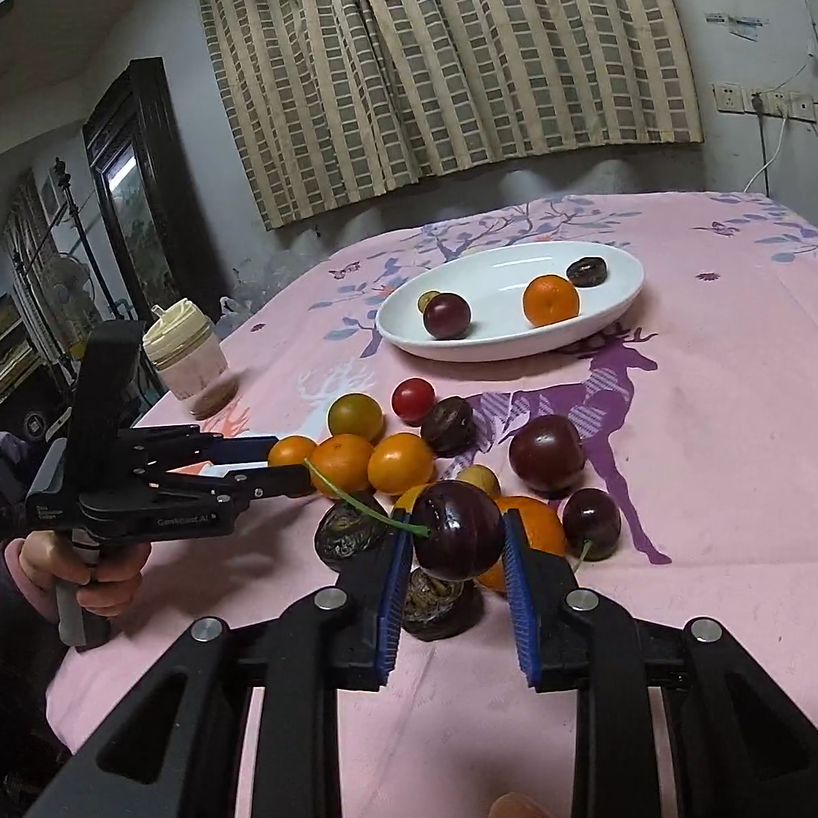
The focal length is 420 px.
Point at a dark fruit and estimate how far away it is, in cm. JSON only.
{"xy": [464, 542], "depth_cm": 10.7}
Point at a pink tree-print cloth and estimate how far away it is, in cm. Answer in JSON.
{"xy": [798, 500], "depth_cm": 15.0}
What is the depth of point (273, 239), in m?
1.400
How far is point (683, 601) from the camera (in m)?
0.139
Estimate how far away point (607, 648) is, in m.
0.062
